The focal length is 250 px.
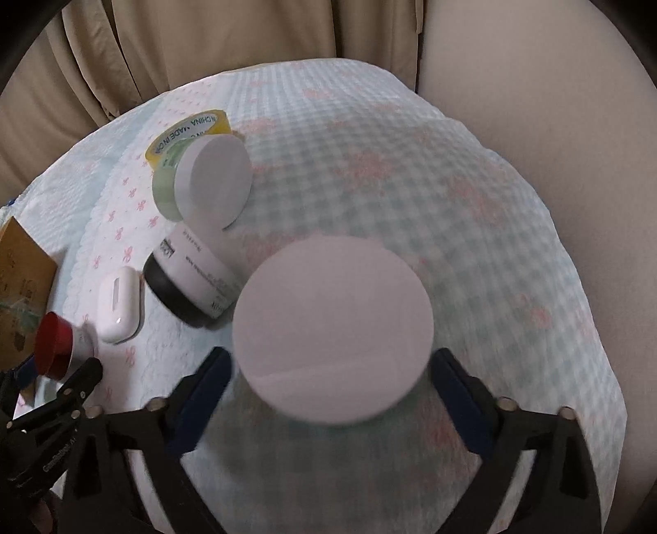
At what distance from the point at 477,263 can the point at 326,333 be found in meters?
0.120

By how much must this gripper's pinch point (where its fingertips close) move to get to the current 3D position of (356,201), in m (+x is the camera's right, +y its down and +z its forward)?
(0.019, -0.088, 0.042)

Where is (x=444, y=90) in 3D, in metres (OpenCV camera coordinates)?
(0.278, -0.441, 0.434)

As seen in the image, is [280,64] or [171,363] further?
[280,64]

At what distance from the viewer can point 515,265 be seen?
140mm

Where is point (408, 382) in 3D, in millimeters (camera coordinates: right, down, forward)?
(24, 31, 67)

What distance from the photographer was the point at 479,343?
0.118 m

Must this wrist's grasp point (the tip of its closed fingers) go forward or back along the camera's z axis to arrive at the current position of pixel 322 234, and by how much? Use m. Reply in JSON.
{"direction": "forward", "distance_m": 0.028}

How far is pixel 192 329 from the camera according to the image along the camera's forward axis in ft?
0.428

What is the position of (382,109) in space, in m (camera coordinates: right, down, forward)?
(0.066, -0.200, 0.252)

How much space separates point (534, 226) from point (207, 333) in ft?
0.835

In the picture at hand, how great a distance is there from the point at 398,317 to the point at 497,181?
201mm

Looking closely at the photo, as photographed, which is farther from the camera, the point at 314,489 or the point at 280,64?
the point at 280,64

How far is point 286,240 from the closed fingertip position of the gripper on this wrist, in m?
0.070

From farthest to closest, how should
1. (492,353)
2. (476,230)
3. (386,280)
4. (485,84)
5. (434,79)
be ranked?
(434,79)
(485,84)
(476,230)
(492,353)
(386,280)

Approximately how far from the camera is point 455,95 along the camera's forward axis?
1.344 ft

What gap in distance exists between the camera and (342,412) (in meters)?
0.065

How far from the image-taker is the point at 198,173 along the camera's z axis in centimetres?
12.2

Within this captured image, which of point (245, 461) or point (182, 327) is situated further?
point (182, 327)

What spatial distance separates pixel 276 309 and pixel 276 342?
0.035 ft

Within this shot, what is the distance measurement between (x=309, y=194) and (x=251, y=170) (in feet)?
0.151

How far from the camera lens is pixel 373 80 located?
1.041 feet

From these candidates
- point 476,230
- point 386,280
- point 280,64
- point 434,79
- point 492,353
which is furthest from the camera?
point 434,79

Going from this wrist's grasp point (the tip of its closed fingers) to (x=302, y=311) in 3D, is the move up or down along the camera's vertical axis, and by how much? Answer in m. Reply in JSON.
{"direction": "up", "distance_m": 0.025}

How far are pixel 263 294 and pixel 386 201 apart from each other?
12.3 cm

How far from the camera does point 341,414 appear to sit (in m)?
0.065

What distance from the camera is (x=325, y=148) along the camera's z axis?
206mm
